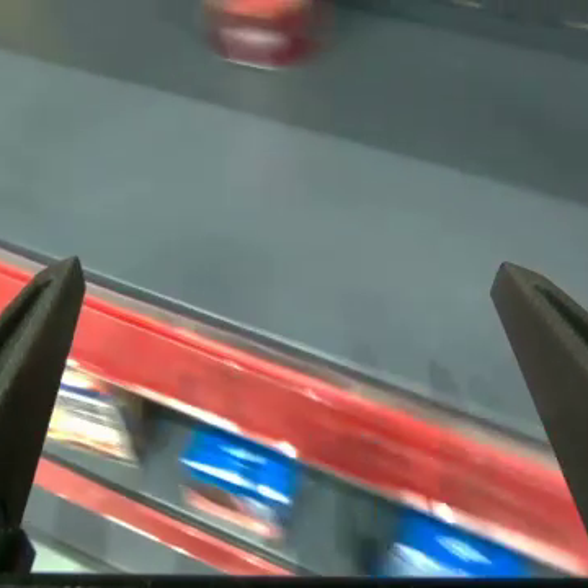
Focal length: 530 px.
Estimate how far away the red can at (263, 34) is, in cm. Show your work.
Real span ≈ 7.3 cm
Endpoints: (211, 34), (314, 34)
Span in pixels = 314 − 211 = 103 px
Depth = focal length × real span / span in pixels = 530 × 7.3 / 103 = 37.6 cm
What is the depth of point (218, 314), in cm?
25.6
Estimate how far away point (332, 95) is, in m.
0.358
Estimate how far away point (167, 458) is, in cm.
57.7
